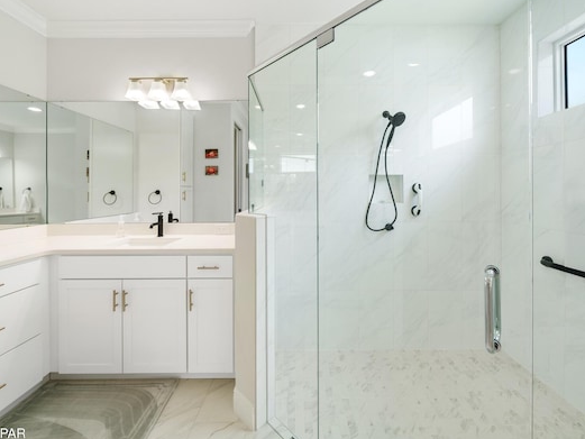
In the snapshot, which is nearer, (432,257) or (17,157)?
(432,257)

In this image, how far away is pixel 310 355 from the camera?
64.6 inches

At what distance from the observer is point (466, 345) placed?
1.18 m

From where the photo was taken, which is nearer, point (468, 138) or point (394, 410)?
point (468, 138)

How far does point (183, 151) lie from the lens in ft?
8.87

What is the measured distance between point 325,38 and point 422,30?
1.53ft

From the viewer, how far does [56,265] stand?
7.20 ft

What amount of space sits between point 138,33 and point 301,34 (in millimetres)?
1261

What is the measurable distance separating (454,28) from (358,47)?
1.35 feet

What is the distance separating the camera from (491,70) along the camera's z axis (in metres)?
1.11

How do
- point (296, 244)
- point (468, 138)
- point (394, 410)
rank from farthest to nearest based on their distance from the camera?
point (296, 244), point (394, 410), point (468, 138)

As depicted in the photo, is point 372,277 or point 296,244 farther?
point 296,244

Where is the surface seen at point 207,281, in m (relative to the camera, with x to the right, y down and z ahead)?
(-0.53, 0.39, 2.17)

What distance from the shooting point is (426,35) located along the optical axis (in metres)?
1.26

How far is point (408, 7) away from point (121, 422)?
7.81 feet

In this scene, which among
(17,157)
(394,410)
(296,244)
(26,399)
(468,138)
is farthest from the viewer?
(17,157)

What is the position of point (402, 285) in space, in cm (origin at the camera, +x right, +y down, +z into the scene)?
(43, 26, 132)

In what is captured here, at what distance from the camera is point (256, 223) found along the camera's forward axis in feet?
5.73

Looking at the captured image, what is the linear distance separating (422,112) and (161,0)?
2.09m

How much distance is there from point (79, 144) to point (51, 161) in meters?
0.23

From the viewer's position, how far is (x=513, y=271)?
3.53ft

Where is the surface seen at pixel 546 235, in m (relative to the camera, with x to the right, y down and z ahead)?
(0.83, 0.05, 1.08)

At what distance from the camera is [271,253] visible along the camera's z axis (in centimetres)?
180
